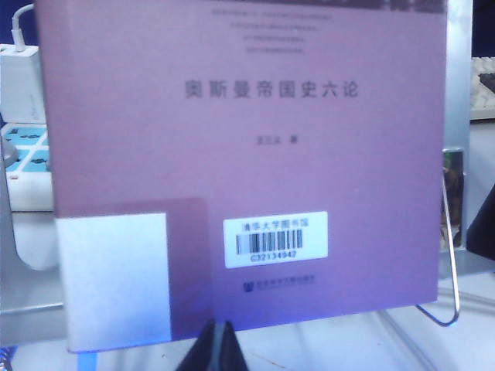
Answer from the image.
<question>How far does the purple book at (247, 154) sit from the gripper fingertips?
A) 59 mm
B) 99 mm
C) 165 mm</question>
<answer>A</answer>
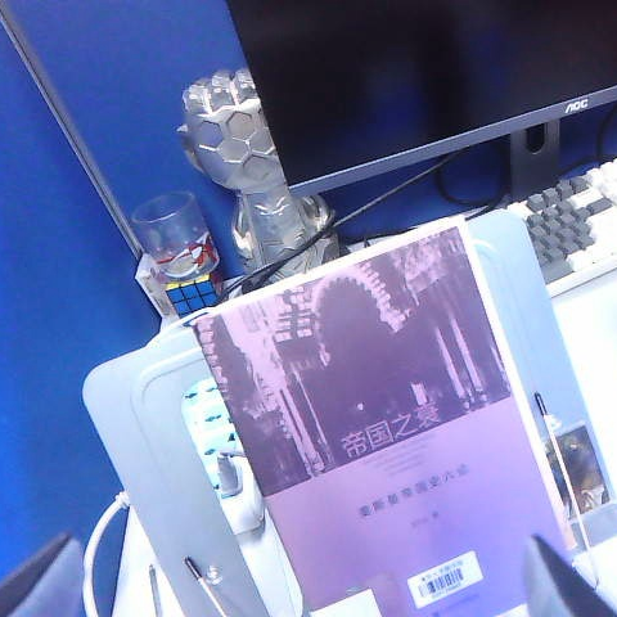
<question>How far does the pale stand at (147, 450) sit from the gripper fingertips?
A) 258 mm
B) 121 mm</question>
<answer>A</answer>
